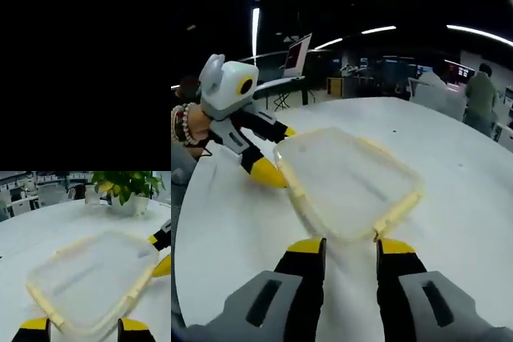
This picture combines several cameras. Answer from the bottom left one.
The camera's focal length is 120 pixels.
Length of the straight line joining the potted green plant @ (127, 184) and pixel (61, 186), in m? 2.592 m
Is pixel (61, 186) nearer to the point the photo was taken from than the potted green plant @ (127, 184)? No
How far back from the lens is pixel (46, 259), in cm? 28.4 cm
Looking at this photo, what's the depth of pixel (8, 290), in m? 0.201 m
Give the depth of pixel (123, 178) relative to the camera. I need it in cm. 43.8 cm
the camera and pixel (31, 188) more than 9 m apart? No
